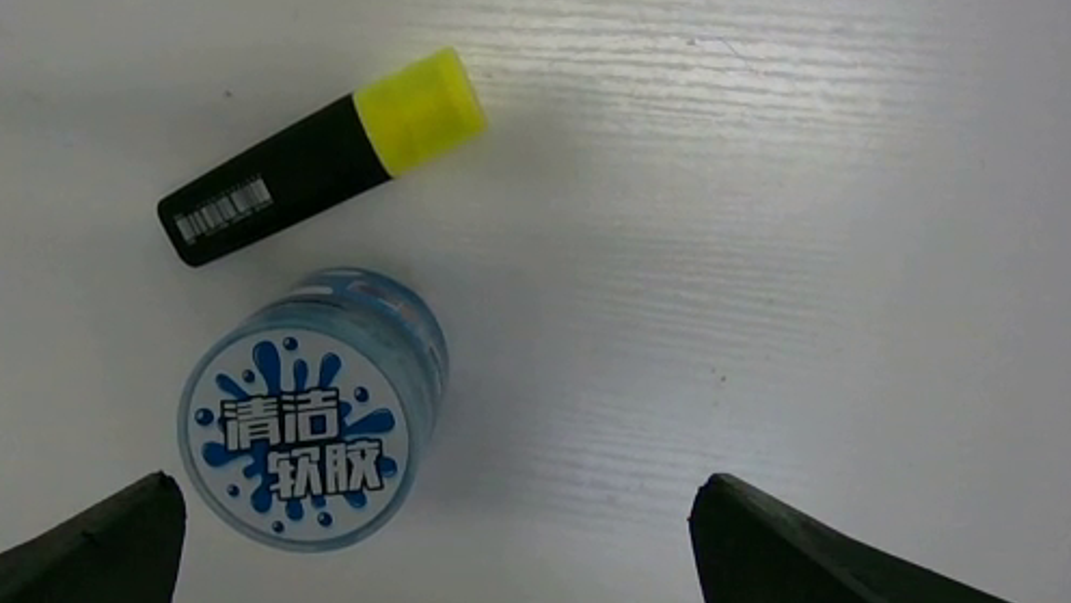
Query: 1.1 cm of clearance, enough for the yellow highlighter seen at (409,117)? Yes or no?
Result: No.
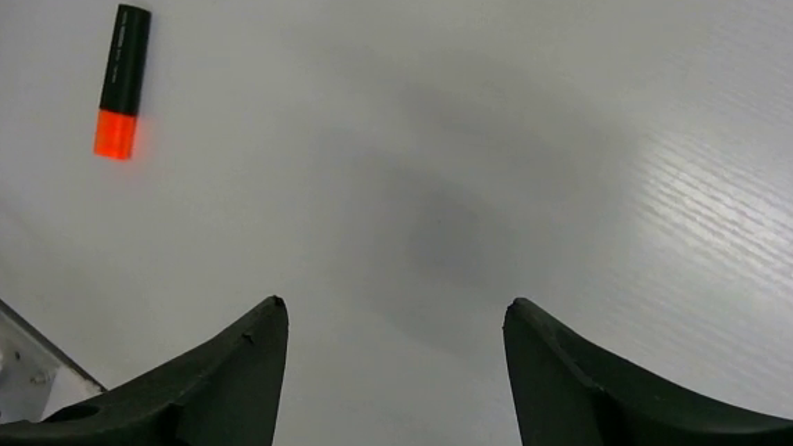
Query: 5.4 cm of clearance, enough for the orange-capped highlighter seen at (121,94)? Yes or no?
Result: Yes.
